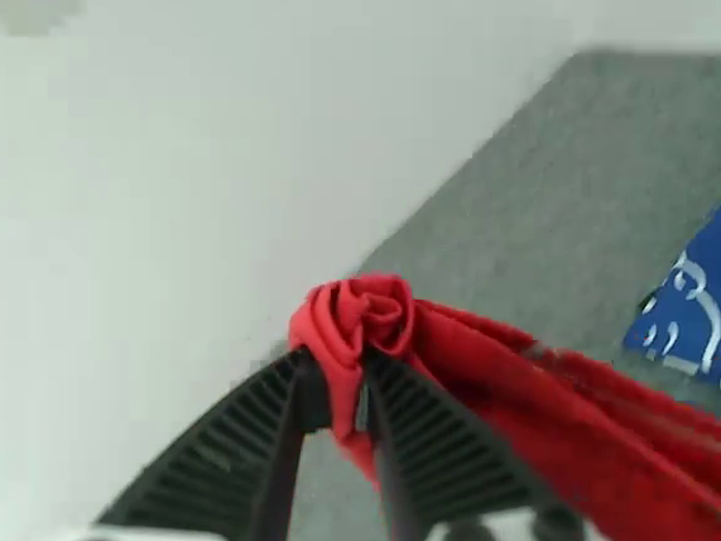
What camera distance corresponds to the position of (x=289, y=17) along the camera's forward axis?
49.9 cm

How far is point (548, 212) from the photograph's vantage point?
1.775ft

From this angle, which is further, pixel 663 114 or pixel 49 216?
pixel 663 114

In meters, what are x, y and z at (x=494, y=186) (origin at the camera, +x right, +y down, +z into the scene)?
(0.143, -0.090, 0.604)

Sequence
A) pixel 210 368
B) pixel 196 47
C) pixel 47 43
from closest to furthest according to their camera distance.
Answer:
pixel 47 43
pixel 196 47
pixel 210 368

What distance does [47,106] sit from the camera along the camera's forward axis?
41.0cm

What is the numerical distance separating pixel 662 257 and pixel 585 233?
6.9 centimetres

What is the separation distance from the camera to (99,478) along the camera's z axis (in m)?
0.51

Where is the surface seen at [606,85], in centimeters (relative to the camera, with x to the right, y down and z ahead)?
(28.3, -21.3, 65.0)

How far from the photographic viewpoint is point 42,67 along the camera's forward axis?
40.0 centimetres

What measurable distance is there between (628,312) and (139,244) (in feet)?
1.29

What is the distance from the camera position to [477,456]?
0.303 feet

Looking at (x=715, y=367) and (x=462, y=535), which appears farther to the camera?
(x=715, y=367)

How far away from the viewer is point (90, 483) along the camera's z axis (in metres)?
0.51

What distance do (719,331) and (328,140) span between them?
36.9 cm

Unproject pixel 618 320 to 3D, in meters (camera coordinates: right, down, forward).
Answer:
(0.194, 0.038, 0.429)

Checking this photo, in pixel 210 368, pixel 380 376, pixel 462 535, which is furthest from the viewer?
pixel 210 368

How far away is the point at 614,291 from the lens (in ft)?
1.47

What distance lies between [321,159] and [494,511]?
507mm

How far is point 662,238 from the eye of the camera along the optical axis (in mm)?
467

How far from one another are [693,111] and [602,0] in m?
0.19

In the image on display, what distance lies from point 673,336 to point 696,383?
0.03 meters
